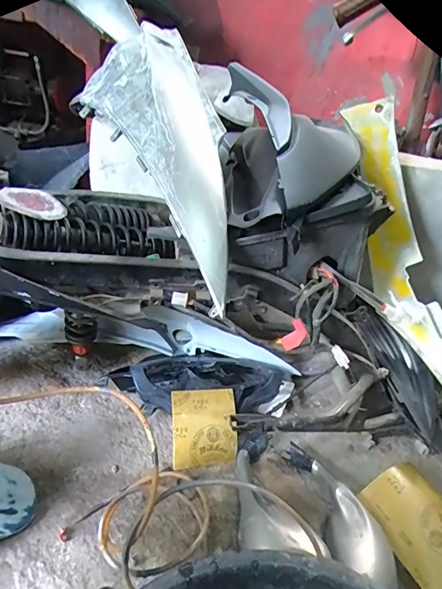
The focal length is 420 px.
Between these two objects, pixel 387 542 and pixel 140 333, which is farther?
pixel 140 333

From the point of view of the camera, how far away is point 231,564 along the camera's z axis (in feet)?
1.490

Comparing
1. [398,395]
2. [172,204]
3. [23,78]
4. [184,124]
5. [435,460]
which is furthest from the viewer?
[23,78]

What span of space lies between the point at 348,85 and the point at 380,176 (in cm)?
83.5

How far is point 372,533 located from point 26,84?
165.5 cm

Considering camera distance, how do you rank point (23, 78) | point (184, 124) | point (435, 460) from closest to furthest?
1. point (184, 124)
2. point (435, 460)
3. point (23, 78)

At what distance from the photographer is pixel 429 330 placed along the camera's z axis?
0.764 meters

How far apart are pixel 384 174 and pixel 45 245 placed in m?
0.644

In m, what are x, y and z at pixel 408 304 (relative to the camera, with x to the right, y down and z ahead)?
(0.348, 0.018, 0.774)

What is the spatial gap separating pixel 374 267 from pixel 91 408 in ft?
2.051

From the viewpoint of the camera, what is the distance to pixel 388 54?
140.6 cm

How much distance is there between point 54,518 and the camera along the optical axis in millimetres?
643

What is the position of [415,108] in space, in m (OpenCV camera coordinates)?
(0.618, -0.592, 1.327)

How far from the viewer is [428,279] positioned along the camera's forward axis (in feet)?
3.314

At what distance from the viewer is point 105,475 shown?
0.720 metres

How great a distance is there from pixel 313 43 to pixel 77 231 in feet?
4.213

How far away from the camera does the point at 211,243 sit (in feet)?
1.696

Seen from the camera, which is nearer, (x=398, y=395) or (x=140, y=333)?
(x=398, y=395)

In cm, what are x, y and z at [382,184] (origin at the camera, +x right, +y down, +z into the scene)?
(32.2, -22.0, 83.3)

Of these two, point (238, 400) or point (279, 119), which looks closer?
point (279, 119)

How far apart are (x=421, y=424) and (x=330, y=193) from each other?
1.432 feet

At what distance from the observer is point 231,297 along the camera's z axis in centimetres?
60.0

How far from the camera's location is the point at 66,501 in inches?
26.33
